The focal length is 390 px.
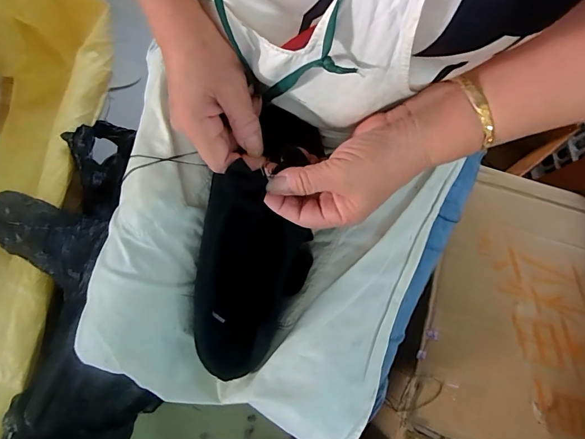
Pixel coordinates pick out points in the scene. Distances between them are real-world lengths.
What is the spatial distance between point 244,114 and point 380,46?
0.131m

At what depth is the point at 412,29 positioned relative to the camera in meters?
0.192

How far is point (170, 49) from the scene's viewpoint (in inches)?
11.76

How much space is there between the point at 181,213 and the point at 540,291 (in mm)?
450

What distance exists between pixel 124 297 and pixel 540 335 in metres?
0.487

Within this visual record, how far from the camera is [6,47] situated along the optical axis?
694mm

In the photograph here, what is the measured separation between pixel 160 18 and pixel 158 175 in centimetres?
13.4

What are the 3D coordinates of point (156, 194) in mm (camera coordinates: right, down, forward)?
(-128, -24, 356)

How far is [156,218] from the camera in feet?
1.157

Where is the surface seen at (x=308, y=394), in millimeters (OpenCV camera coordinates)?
(13, 148, 334)

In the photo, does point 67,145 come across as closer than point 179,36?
No

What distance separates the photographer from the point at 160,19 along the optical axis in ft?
0.971

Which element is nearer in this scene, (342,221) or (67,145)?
(342,221)

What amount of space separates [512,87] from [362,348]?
0.750ft

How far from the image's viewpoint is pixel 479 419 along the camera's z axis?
482 mm

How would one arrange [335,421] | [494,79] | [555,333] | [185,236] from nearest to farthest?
[494,79]
[335,421]
[185,236]
[555,333]

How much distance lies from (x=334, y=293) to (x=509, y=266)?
0.295 m

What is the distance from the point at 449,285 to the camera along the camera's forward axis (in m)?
0.534

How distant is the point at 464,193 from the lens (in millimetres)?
421

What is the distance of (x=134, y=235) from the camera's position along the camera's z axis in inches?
13.86

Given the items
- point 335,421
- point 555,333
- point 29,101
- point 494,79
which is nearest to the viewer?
point 494,79

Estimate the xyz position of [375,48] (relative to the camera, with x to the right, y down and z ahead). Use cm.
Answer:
(4.4, -9.2, 21.5)

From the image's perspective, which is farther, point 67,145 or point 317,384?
point 67,145
